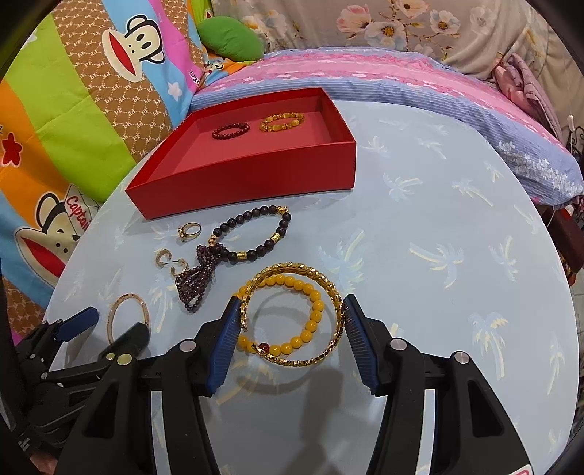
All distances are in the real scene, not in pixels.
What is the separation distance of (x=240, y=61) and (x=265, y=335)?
40.91 inches

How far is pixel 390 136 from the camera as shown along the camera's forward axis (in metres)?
0.272

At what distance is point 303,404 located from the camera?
11.0 centimetres

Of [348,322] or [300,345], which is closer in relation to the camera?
[348,322]

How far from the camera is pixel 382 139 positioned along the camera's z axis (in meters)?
0.268

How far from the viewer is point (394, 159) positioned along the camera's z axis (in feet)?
0.773

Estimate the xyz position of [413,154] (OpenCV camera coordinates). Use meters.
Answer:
(0.153, -0.116, 0.240)

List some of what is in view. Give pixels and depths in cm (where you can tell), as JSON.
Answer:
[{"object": "gold twisted bangle", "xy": [330, 292]}, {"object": "table", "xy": [438, 226], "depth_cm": 17.1}]

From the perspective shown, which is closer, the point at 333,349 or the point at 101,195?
the point at 333,349

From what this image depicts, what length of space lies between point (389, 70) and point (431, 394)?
2.495 ft

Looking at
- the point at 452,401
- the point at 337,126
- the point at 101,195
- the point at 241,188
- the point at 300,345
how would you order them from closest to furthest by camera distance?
the point at 452,401, the point at 300,345, the point at 241,188, the point at 337,126, the point at 101,195

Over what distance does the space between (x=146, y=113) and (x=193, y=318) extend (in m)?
0.456

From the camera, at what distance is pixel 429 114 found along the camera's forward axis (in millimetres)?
325

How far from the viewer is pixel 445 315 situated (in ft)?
0.414

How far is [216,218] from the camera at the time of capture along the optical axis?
0.701 feet

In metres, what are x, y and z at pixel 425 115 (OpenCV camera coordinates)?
(0.251, -0.248, 0.323)

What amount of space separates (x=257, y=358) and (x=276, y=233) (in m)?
0.099

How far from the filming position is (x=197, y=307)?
159 millimetres
